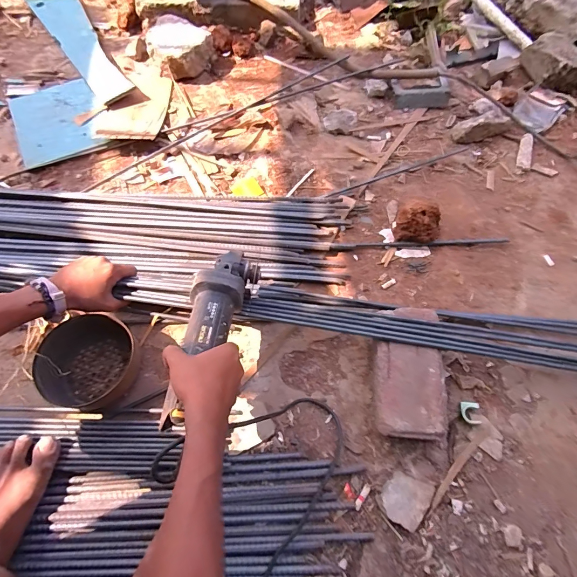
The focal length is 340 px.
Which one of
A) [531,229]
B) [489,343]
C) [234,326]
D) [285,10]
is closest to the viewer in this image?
[489,343]

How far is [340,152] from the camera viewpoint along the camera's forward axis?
0.755 meters

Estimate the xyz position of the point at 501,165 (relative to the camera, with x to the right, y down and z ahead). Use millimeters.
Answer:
(451, -260, 731)

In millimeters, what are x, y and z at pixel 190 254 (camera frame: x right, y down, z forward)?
(-184, -63, 645)

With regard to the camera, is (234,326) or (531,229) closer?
(234,326)

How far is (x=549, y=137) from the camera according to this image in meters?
0.744

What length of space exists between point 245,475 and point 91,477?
22.3 centimetres

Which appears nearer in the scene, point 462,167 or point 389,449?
point 389,449

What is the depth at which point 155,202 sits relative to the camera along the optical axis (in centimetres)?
67.5

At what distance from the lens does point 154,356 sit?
58.2 centimetres

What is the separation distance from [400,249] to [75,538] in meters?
0.676

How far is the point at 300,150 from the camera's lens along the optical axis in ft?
2.478

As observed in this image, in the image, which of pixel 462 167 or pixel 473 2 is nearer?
pixel 462 167

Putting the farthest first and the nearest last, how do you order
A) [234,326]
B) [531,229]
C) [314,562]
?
[531,229], [234,326], [314,562]

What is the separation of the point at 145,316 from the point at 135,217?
206mm

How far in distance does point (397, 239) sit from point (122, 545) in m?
0.647

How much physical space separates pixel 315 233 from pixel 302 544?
1.618 ft

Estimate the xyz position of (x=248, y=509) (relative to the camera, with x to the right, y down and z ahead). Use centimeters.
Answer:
(-5.6, 30.9, 48.3)

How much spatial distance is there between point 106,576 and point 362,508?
0.354 metres

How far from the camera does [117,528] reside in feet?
1.552

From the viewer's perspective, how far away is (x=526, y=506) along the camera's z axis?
1.592 ft

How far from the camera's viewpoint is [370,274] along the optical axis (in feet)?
2.119

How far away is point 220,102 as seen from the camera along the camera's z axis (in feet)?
2.691
